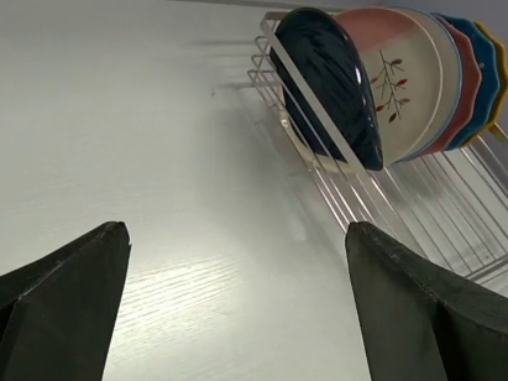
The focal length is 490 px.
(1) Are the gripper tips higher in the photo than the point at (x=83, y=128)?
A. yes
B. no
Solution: B
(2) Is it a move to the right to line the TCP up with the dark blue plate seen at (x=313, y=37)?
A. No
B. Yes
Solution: B
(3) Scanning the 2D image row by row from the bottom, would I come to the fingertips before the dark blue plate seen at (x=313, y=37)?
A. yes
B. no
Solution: A
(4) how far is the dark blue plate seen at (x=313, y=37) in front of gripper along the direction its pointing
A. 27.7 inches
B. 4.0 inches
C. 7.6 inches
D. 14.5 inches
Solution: D
